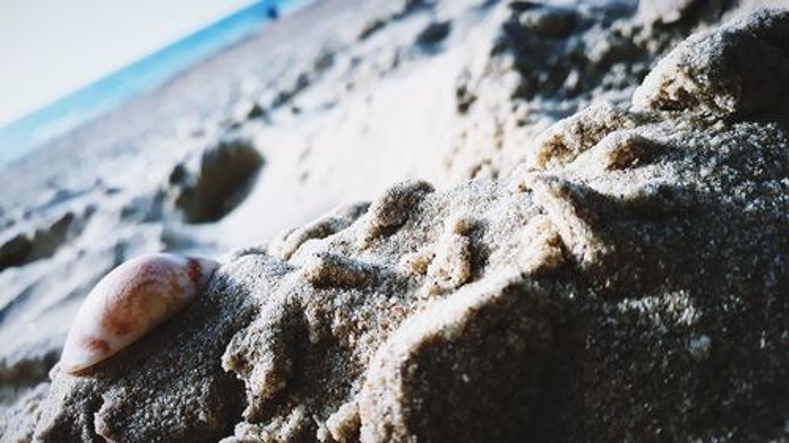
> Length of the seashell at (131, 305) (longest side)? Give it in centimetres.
approx. 2.8 centimetres
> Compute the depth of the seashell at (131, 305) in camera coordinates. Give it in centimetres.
approx. 12.0 centimetres
